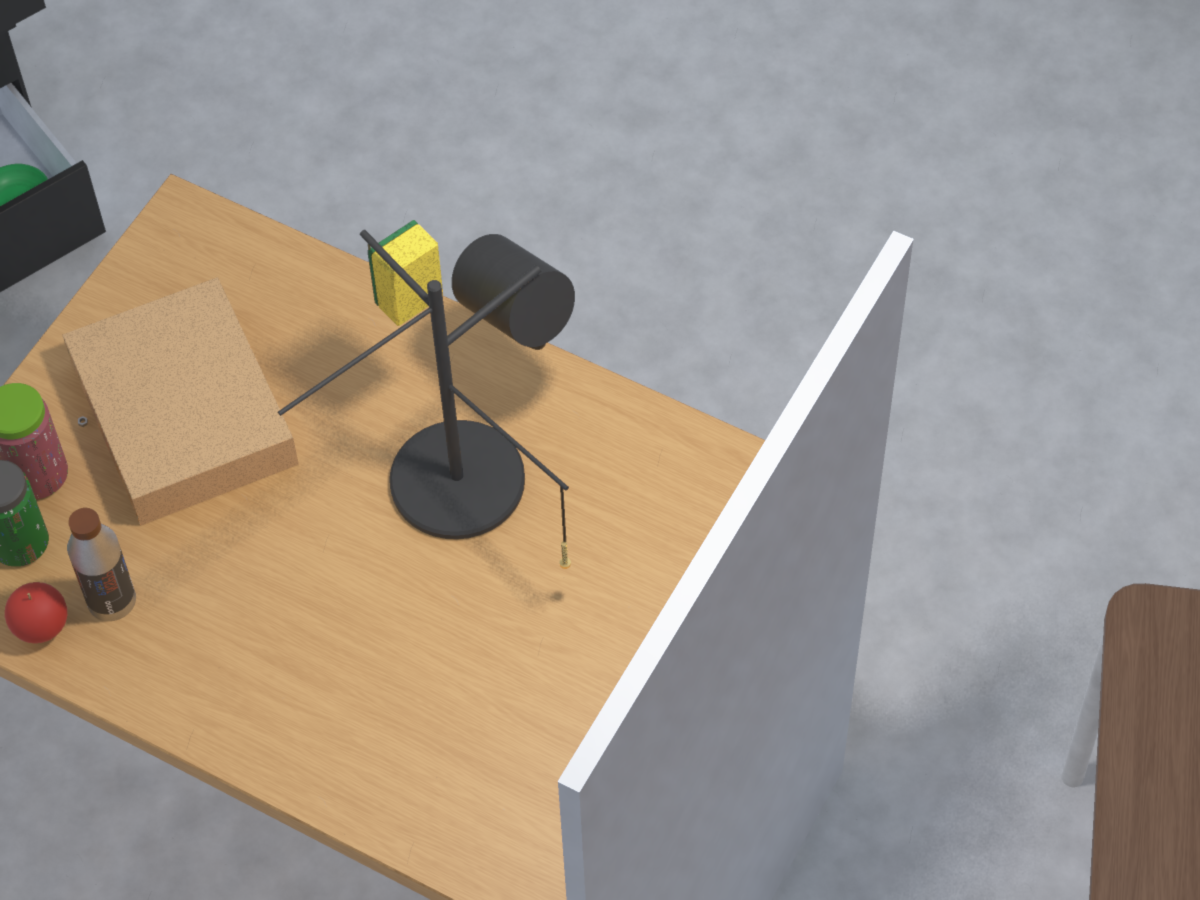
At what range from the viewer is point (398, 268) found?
260.1cm

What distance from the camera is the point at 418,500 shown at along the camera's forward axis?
9.274ft

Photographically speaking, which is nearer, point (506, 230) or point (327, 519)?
point (327, 519)

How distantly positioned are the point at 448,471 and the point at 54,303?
120.0 cm

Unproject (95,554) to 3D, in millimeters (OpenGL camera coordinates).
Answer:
(-496, -103, -2671)

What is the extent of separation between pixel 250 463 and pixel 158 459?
3.72 inches

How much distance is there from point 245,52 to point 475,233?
0.493m

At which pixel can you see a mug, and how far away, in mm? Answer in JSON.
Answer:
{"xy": [525, 306], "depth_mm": 2685}

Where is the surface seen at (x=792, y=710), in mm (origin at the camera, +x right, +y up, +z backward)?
(208, -281, -2933)

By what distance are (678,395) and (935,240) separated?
0.453m

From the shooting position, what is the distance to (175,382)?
9.389 ft

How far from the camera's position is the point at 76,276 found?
387.4cm

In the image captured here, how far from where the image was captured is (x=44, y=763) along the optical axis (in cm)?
346.9

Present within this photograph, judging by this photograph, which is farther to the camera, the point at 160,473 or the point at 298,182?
the point at 298,182

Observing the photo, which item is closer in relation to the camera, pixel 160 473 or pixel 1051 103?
pixel 160 473

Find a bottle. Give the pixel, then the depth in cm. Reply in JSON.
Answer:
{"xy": [99, 566], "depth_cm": 268.1}

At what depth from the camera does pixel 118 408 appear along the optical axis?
2846 mm

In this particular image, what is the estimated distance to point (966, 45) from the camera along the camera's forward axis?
4070 millimetres

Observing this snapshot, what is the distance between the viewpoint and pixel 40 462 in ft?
9.169
